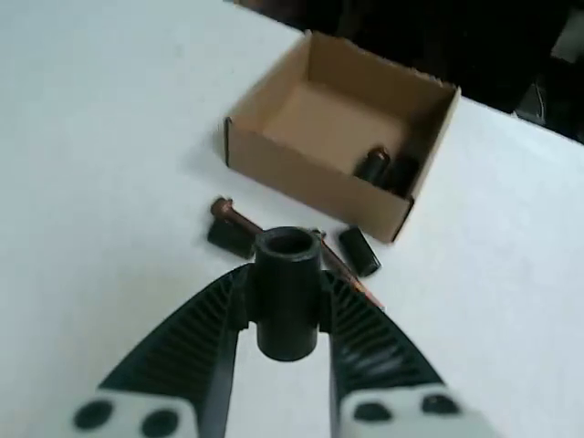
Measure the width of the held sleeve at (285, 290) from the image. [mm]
21
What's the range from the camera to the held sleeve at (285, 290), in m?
0.122
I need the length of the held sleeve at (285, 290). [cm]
4.5
